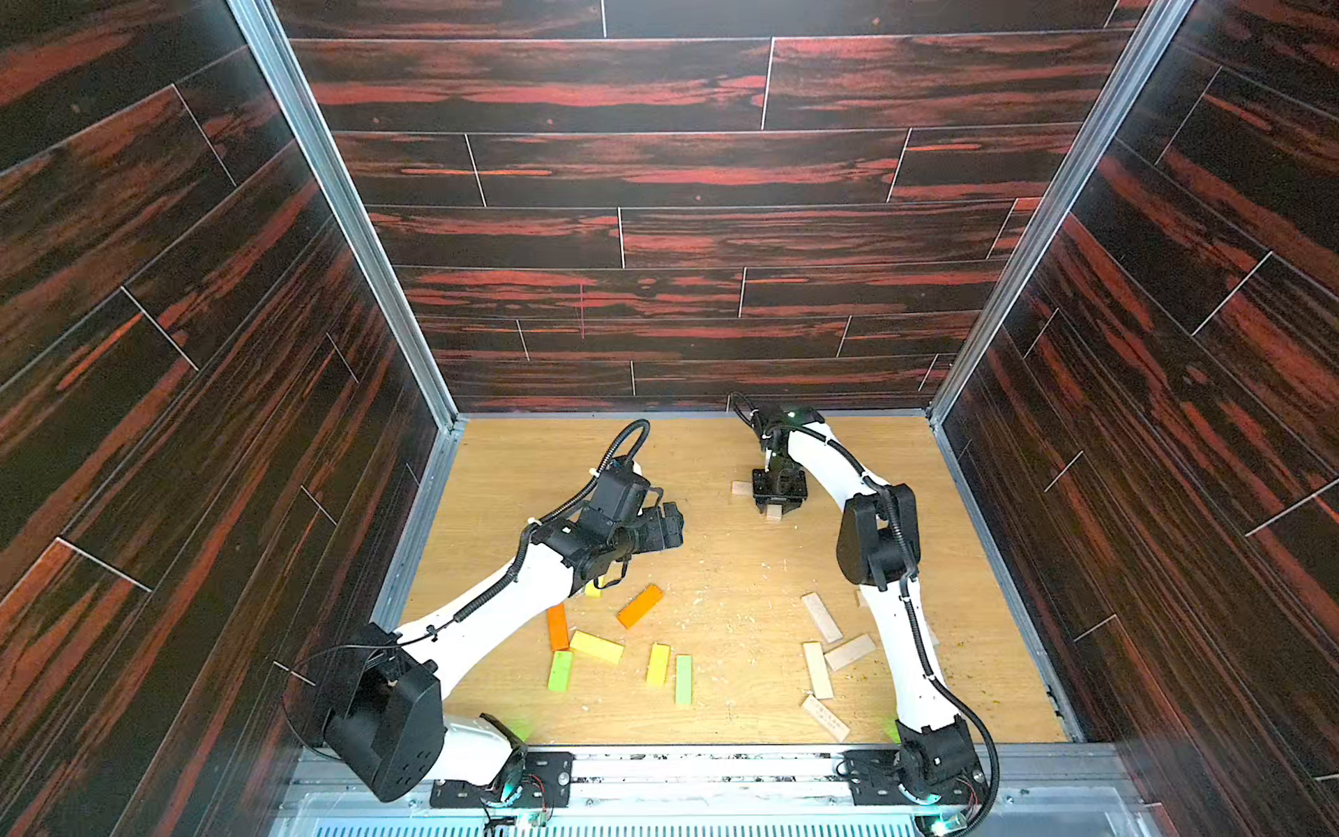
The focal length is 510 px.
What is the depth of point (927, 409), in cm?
124.7
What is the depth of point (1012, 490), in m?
0.987
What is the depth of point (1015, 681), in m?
0.837
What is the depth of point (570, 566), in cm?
56.1
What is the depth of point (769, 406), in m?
0.929
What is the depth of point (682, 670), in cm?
84.0
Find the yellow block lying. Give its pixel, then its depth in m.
(592, 645), 0.874 m
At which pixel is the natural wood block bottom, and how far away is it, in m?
(812, 704), 0.806 m
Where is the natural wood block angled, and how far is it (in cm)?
(838, 655), 85.9 cm
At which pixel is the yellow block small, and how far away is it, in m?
(658, 662), 0.848 m
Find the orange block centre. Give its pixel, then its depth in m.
(639, 603), 0.924 m
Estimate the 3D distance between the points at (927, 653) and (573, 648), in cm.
54.4
